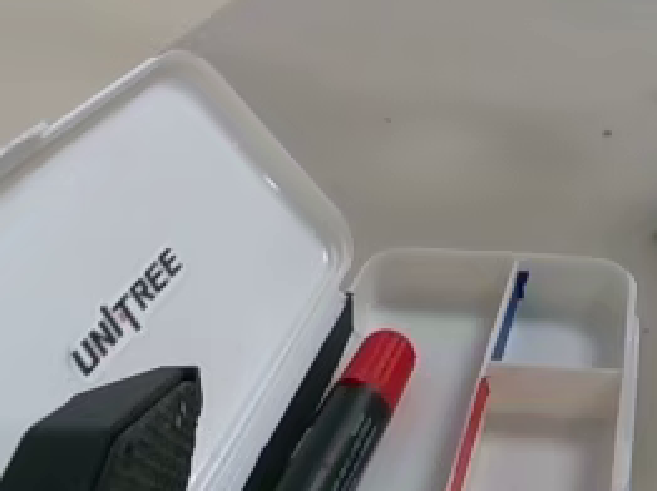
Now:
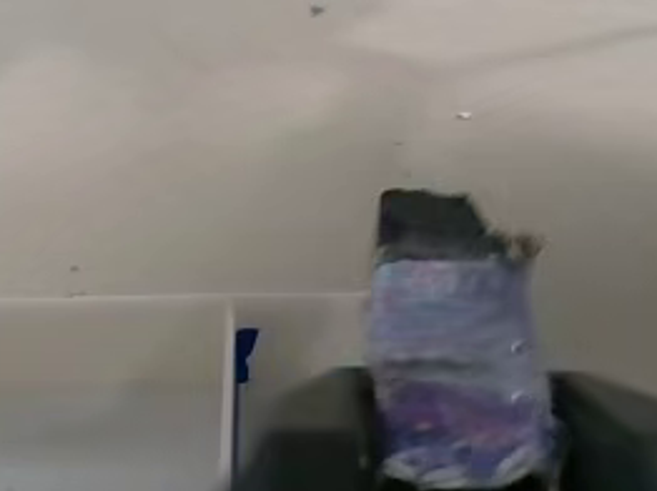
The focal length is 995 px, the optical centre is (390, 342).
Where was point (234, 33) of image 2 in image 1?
[592, 150]
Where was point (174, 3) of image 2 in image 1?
[559, 130]
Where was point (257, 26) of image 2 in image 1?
[607, 146]
